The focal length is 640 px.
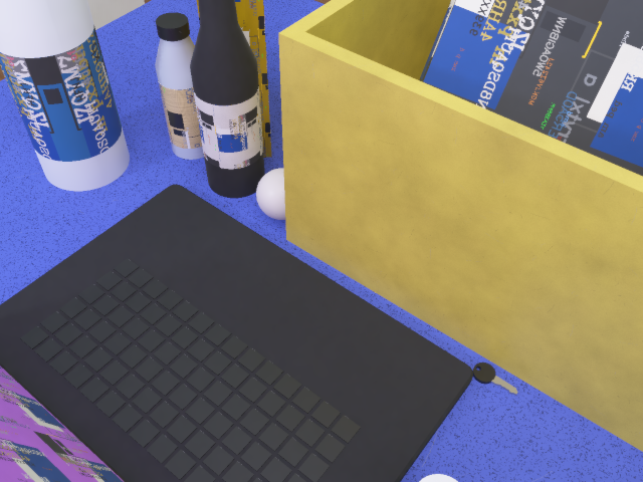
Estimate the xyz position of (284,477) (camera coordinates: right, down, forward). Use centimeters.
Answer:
(-2.6, 16.7, 45.1)

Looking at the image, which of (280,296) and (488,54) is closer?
(488,54)

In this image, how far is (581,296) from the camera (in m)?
0.426

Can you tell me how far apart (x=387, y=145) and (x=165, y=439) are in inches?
10.55

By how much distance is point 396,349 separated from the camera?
52.4cm

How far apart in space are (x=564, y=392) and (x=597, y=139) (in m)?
0.201

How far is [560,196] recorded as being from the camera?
0.388 meters

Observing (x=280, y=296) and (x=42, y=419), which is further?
(x=280, y=296)

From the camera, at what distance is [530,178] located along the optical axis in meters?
0.393

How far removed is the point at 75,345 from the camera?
52.1 cm

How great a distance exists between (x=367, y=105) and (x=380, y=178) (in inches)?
2.39

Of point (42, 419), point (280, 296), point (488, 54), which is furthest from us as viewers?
point (280, 296)

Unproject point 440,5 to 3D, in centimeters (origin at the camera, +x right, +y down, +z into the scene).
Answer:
(11.6, -23.0, 62.0)

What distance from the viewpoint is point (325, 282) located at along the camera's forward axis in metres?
0.570

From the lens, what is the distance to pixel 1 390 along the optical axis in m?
0.438

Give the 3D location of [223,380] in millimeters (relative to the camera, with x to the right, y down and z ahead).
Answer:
(-77, 109, 503)

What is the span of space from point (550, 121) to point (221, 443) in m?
0.352

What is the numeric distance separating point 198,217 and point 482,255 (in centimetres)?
28.7

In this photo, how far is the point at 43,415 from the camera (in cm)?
45.4

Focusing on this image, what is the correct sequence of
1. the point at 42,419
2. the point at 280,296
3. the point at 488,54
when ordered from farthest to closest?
the point at 280,296, the point at 488,54, the point at 42,419

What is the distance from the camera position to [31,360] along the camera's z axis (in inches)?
20.17

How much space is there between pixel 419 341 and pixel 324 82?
0.225 metres
